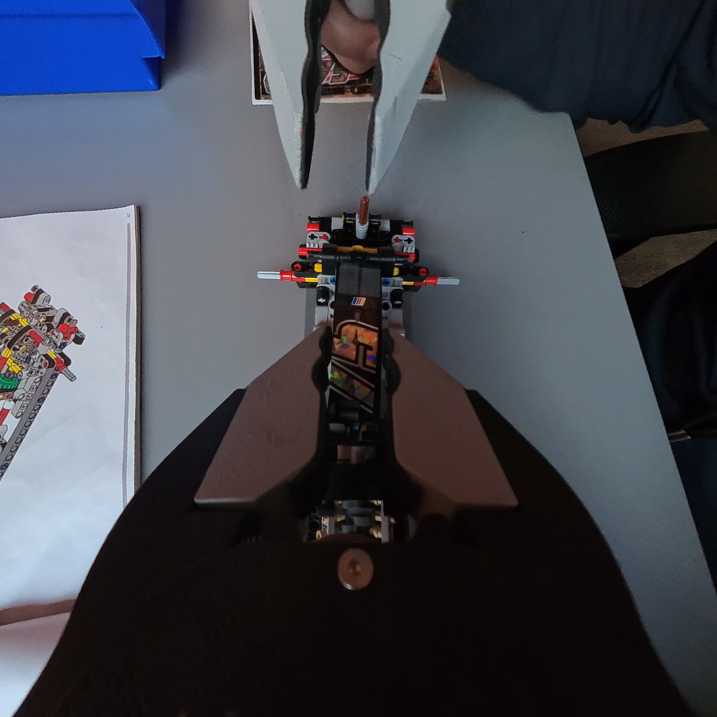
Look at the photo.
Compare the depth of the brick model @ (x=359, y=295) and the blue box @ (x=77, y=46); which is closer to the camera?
The brick model
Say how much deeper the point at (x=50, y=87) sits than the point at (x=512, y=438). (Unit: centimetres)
15.4 centimeters
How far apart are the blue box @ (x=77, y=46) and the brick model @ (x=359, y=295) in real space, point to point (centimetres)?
27.3 centimeters
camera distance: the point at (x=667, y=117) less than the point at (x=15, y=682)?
No
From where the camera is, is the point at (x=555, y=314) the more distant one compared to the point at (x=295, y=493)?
Yes
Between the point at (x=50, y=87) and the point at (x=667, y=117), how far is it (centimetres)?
50.5 centimeters
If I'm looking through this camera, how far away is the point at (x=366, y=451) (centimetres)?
14.0 centimeters
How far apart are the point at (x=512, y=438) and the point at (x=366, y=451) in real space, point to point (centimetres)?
7.5 centimeters
